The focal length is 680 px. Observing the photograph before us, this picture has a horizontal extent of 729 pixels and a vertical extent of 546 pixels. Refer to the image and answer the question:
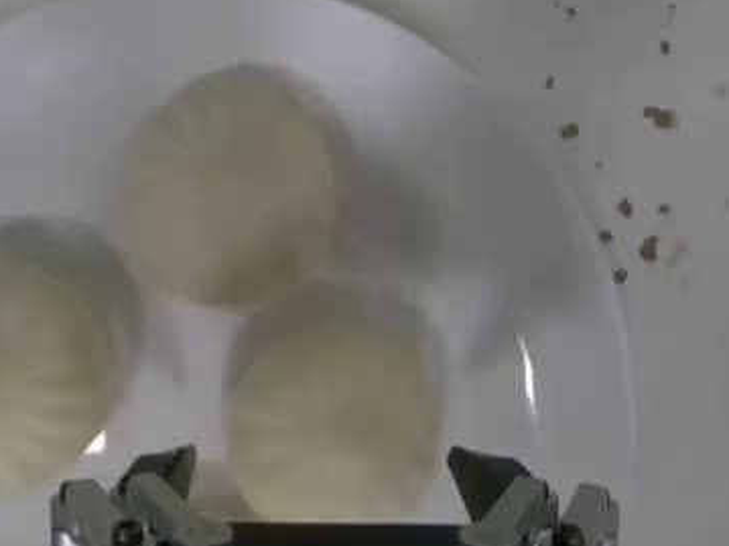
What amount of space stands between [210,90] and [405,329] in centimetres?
11.8

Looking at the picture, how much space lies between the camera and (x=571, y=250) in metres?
0.27

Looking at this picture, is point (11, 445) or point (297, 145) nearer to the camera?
point (11, 445)

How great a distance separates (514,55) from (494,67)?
0.40 inches

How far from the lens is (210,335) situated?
25.4 cm

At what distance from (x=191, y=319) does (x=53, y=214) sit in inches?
2.54

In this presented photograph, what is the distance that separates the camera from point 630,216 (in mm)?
298

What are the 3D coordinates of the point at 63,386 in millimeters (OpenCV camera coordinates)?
(-102, 39, 218)

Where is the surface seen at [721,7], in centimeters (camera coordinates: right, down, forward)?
(15.1, -11.3, 30.9)

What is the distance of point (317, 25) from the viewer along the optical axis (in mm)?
250

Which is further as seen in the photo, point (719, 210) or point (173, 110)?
point (719, 210)

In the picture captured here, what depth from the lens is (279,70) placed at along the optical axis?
253 mm

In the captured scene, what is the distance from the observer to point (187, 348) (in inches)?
9.93

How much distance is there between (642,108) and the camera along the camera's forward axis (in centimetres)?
30.0

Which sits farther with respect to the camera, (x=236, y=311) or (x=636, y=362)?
(x=636, y=362)

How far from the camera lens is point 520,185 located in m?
0.27

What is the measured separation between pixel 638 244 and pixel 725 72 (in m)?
0.08
